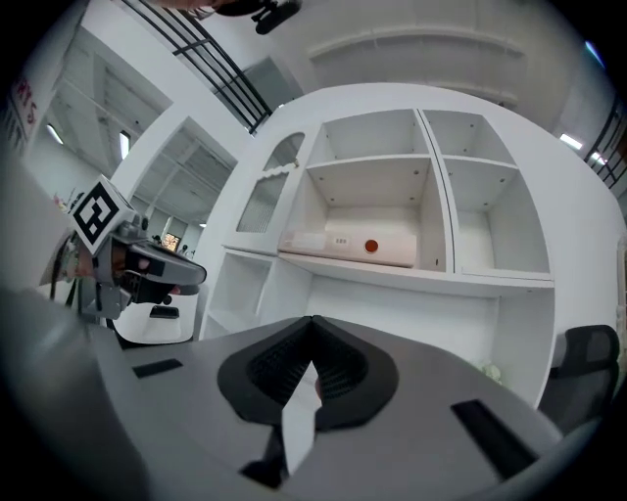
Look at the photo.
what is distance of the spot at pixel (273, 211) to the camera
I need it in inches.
16.9 inches

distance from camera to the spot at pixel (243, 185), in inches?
43.2 inches

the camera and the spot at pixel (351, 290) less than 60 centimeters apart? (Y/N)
Y

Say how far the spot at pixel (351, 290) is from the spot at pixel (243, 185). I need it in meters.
1.140 meters

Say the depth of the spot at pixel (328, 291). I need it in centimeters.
53.3 centimeters

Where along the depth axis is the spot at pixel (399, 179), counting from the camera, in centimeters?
39.2 centimeters

